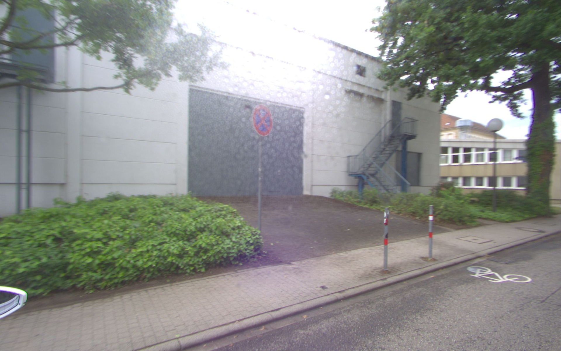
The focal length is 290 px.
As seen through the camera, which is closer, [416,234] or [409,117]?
[416,234]

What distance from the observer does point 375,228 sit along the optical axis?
27.6 ft

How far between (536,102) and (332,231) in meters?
12.4

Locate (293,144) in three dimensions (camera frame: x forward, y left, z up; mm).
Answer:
(14222, -632, 1749)

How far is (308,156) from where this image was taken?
14594 mm

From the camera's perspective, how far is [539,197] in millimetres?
12485

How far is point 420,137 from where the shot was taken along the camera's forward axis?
65.7 ft

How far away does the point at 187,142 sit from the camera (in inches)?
442

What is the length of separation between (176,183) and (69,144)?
139 inches

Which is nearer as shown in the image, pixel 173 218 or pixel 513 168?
pixel 173 218

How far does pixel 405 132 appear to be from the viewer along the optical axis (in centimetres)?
1903

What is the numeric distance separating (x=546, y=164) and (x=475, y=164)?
20754 mm

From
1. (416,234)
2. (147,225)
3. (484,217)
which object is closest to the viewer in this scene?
(147,225)

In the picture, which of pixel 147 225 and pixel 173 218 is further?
pixel 173 218

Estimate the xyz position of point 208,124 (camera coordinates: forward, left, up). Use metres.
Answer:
(11.81, 2.97, 2.22)

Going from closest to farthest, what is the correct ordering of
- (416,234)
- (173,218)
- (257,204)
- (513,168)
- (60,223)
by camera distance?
1. (60,223)
2. (173,218)
3. (416,234)
4. (257,204)
5. (513,168)

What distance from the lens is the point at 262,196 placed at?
12.1 m

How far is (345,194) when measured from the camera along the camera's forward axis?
13.7m

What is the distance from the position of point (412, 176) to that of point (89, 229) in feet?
64.3

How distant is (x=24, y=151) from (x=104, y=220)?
6.24 metres

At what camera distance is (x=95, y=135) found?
31.6ft

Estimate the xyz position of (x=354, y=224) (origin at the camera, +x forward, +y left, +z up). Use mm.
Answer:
(8588, -2199, -1247)

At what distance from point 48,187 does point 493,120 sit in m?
16.2
